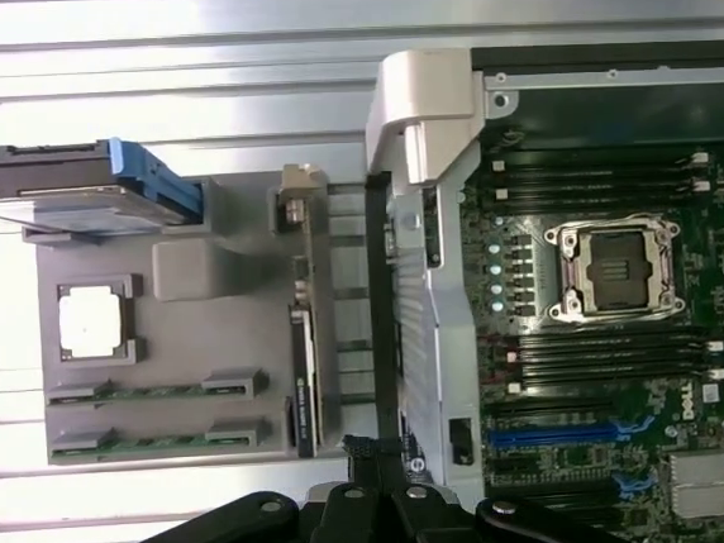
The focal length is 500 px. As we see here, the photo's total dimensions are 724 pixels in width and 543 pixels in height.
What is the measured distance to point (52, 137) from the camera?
37.2 cm

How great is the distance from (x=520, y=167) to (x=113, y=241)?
0.305 m

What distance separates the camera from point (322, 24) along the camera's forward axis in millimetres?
386

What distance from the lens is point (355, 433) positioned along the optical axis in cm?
37.7

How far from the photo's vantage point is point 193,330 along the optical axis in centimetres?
36.5

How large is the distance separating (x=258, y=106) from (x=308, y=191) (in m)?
0.148

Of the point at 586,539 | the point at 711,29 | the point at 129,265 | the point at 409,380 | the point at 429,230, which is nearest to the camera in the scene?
the point at 586,539

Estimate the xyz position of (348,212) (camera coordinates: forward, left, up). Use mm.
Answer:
(382, 10, 45)

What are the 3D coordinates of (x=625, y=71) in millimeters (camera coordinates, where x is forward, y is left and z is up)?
(220, -116, 88)

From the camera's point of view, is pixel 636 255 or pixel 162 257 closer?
pixel 162 257

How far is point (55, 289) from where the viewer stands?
1.184 ft

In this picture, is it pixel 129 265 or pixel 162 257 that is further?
pixel 129 265

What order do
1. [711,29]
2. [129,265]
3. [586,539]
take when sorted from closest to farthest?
[586,539] < [129,265] < [711,29]

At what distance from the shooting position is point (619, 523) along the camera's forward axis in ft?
1.205

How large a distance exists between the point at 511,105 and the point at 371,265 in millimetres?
174

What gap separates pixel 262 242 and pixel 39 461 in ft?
0.772

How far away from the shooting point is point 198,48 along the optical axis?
0.381m

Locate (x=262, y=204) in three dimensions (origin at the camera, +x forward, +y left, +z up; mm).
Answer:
(371, 74, 50)

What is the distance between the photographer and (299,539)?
9.9 cm

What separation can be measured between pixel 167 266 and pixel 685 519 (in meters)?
0.404

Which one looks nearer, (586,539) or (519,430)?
(586,539)

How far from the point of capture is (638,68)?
0.723ft

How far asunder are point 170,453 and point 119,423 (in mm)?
43
